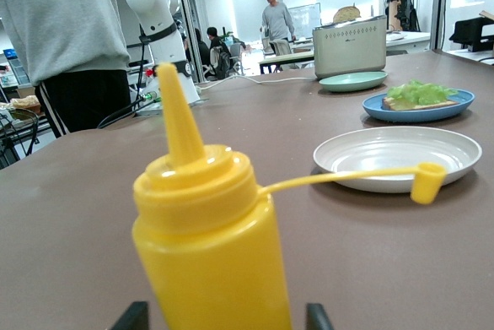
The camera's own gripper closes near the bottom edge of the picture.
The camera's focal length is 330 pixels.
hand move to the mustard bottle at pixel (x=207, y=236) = left 2 millimetres / up 56 millimetres / back 67 millimetres
